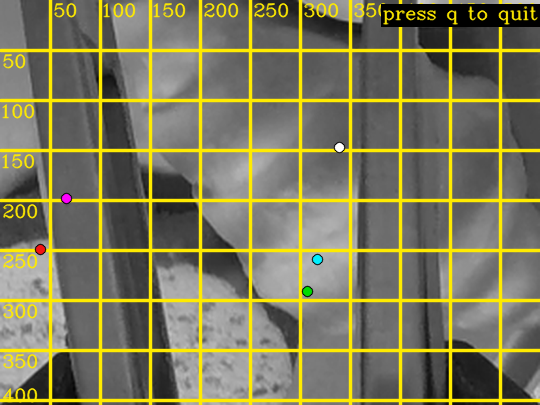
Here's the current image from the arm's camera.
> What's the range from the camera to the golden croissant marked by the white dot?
16.7 cm
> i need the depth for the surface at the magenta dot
8.7 cm
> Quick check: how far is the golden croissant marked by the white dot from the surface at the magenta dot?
9.0 cm
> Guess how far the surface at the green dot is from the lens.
18.6 cm
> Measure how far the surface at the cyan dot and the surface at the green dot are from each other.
1.3 cm
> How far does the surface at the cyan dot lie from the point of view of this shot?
17.7 cm
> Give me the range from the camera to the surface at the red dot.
20.3 cm
